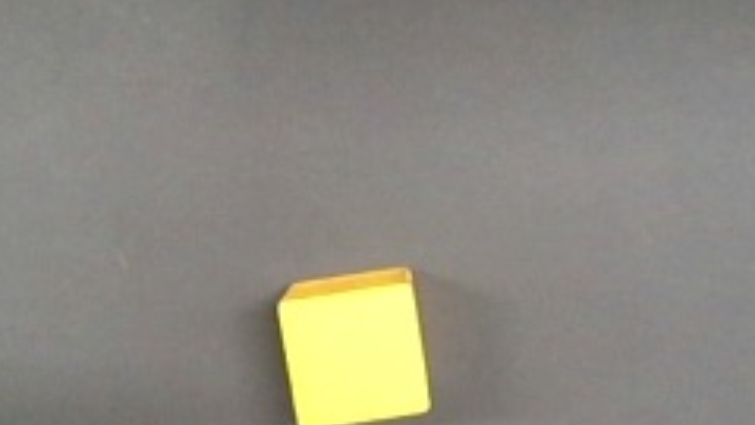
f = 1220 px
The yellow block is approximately 4.9 cm in width.
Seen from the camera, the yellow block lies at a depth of 44.8 cm.
